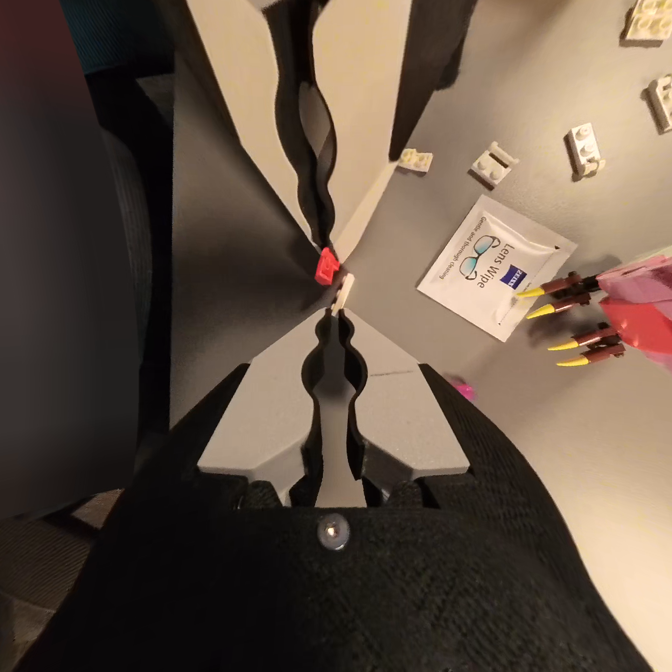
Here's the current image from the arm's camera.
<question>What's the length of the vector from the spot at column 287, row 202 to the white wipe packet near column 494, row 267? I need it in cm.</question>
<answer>10.4 centimeters.</answer>
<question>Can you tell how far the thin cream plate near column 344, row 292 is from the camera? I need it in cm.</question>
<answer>15.1 centimeters.</answer>
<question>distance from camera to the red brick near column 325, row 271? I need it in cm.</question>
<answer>14.4 centimeters.</answer>
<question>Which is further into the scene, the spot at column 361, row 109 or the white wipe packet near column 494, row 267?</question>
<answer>The white wipe packet near column 494, row 267.</answer>
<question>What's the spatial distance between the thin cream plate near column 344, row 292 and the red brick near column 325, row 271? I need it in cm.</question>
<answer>1.6 centimeters.</answer>
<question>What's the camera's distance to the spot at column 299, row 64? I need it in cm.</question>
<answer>9.4 centimeters.</answer>
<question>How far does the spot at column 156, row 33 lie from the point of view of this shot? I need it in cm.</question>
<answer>26.2 centimeters.</answer>
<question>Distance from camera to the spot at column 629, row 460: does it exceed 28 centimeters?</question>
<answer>No.</answer>
